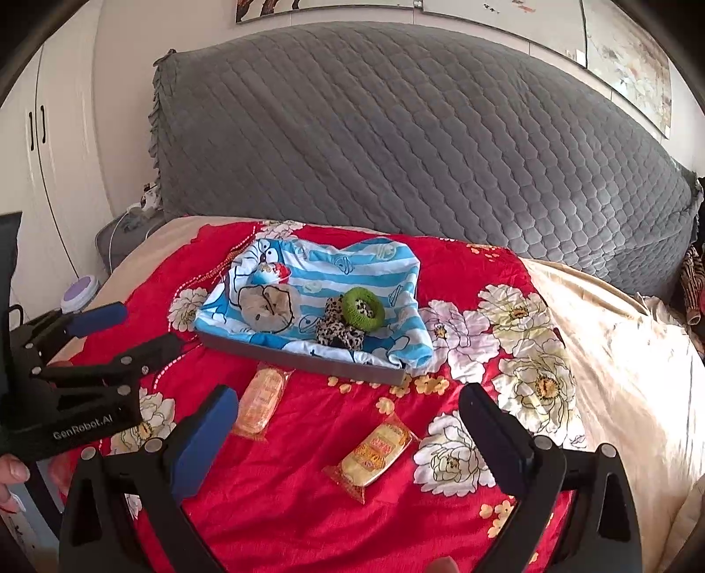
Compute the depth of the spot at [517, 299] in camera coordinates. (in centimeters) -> Approximately 42.1 cm.
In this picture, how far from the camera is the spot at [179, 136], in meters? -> Around 0.579 m.
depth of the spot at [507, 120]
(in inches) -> 17.9 in or so.
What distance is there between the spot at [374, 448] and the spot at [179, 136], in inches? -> My estimate is 36.3 in.
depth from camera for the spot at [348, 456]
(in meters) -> Somewhere near 0.242 m.
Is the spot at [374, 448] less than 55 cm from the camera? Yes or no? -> yes
